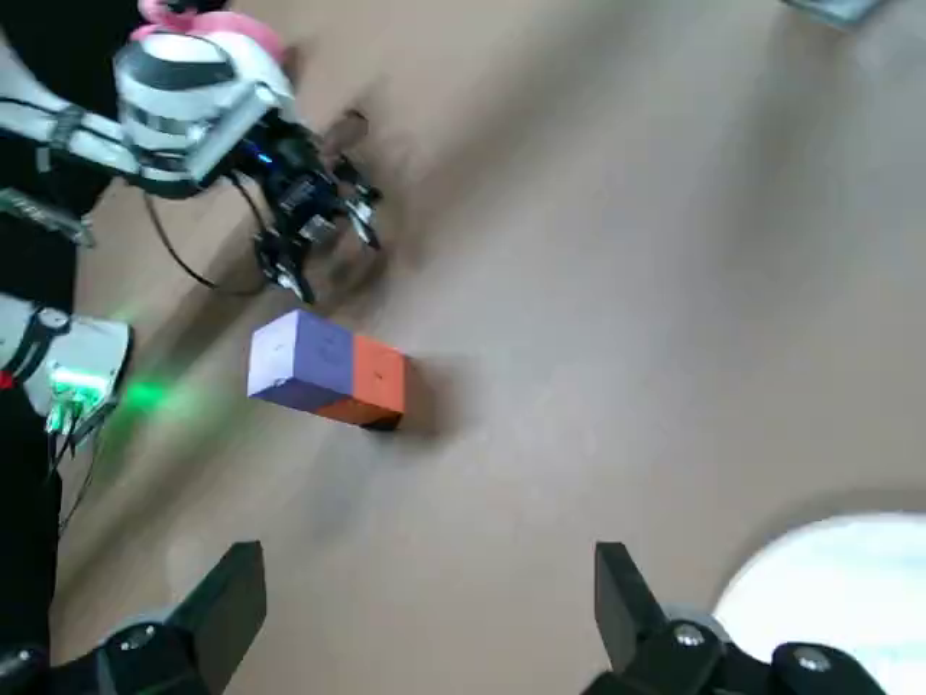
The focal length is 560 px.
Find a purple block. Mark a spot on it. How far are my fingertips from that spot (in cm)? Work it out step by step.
Where the fingertips would meet: pixel (434, 546), depth ≈ 15.6 cm
Purple block: pixel (300, 368), depth ≈ 42.9 cm
Forward = object depth - fingertip depth = 42.9 - 15.6 = 27.3 cm
Right of the fingertips ≈ -11.8 cm
Down from the fingertips ≈ -4.0 cm
Distance = √(forward² + right² + down²) = √(27.3² + (-11.8)² + (-4.0)²) = 30.0 cm
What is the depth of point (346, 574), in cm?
49.3
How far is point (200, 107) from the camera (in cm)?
57.5
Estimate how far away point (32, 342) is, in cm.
85.4
